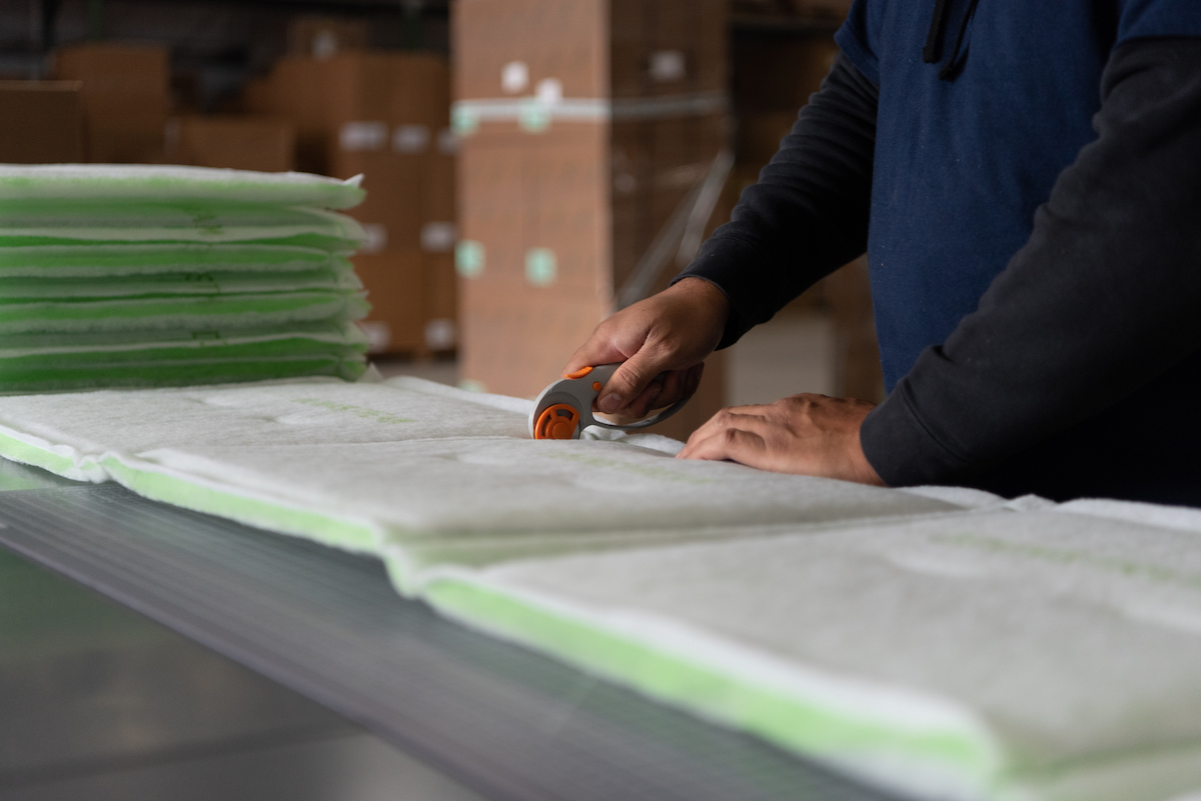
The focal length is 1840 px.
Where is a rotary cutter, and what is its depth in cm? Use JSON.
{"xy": [577, 405], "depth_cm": 187.1}
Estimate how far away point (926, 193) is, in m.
1.90
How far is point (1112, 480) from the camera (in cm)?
178.2
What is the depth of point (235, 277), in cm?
214.8
